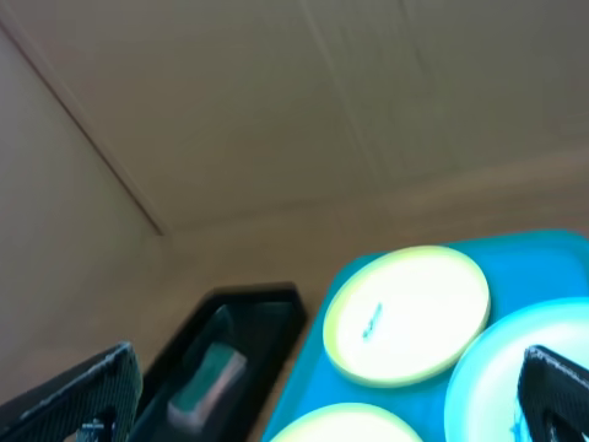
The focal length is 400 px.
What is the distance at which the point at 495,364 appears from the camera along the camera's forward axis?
1.036ft

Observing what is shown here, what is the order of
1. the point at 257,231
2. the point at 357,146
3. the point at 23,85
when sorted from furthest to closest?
the point at 23,85, the point at 257,231, the point at 357,146

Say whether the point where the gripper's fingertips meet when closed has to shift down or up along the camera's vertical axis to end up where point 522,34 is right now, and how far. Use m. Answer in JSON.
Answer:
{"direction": "up", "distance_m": 0.272}

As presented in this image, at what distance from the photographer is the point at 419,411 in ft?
1.097

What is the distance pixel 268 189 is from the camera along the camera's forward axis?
845 millimetres

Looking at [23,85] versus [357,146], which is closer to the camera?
[357,146]

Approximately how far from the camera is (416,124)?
0.615 meters

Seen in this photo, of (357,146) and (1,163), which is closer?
(357,146)

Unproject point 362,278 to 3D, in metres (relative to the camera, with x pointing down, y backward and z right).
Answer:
(0.072, -0.495, 0.086)

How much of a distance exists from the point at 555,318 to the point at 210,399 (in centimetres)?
36.7

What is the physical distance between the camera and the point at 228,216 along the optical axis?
3.127 ft

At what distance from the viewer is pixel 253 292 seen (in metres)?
0.573

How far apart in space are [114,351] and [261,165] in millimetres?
735

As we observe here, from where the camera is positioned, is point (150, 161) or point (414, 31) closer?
point (414, 31)

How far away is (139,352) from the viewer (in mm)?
663

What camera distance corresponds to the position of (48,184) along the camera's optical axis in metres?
0.960

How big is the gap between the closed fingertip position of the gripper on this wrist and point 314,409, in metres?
0.337

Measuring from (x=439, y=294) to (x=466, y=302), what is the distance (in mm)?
35

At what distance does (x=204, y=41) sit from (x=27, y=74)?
49.8 centimetres

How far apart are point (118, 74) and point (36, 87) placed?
0.821 ft

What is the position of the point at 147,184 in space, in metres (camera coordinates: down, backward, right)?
(-0.090, -1.016, -0.359)

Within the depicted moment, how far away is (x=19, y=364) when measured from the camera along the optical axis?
88.0 centimetres

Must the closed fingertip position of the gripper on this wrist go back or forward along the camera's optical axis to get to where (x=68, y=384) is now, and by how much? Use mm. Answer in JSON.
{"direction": "back", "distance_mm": 20}

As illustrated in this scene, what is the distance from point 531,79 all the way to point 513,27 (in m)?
0.072

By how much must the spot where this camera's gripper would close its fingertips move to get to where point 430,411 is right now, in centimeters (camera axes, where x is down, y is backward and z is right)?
(12.8, -23.4, 10.8)

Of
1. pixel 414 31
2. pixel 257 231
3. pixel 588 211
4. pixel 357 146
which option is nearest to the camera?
pixel 588 211

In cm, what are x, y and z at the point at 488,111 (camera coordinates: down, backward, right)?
(-15.9, -55.3, 28.3)
